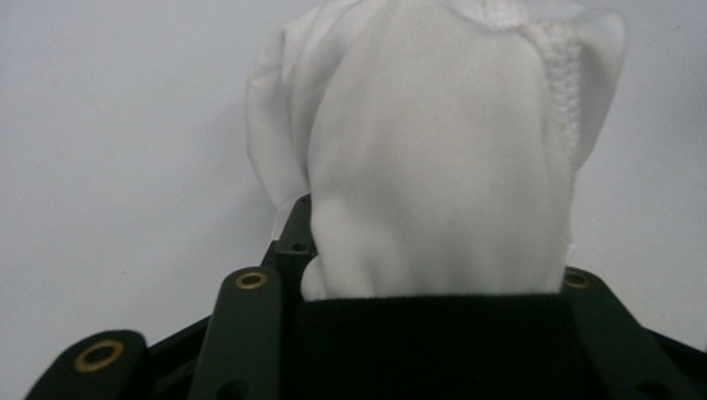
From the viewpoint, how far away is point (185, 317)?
0.12 meters

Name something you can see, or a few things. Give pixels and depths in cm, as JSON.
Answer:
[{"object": "cloth", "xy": [432, 157], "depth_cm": 6.7}]

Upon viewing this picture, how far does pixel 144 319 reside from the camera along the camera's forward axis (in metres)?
0.12

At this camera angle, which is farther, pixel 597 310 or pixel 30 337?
pixel 30 337

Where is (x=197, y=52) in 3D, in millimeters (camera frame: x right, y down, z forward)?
(-83, -79, 191)

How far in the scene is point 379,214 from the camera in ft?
0.23

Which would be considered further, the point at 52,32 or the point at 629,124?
the point at 52,32

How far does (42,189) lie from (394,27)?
0.16m

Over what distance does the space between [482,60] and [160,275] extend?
0.13 meters

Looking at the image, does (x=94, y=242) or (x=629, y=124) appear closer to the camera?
(x=94, y=242)

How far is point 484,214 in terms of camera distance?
0.07 metres

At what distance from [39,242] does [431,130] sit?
0.16m

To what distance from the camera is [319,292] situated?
3.06 inches

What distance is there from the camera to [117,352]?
63mm

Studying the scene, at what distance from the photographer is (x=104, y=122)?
16.7 cm

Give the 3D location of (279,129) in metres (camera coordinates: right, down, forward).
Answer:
(-0.024, -0.023, 0.115)

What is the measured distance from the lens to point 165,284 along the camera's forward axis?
0.13m

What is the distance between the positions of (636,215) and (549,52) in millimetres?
110
